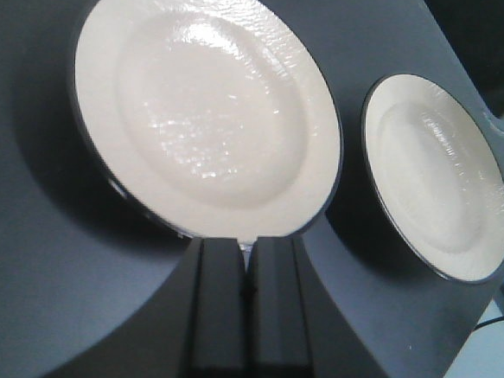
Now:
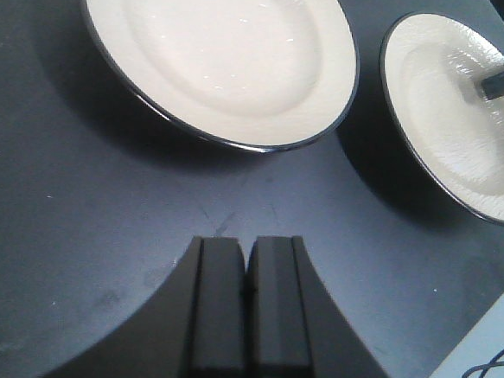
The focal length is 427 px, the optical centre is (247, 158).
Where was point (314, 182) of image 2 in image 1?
hidden
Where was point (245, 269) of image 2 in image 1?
on the gripper
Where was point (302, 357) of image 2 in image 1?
on the gripper
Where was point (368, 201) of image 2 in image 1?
[348, 264]
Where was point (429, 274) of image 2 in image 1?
[403, 332]
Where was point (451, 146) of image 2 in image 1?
[421, 204]
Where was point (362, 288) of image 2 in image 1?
hidden
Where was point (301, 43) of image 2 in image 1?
[287, 117]
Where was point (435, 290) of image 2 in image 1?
[410, 347]
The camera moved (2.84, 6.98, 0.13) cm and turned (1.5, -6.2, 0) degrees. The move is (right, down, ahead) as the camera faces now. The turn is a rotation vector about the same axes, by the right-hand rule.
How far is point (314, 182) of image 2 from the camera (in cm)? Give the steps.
In image 1: hidden, so can't triangulate
Depth by eye: about 35.5 cm
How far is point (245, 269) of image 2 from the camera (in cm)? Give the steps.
In image 1: it moves with the camera, so can't triangulate
Depth by eye: about 10.3 cm
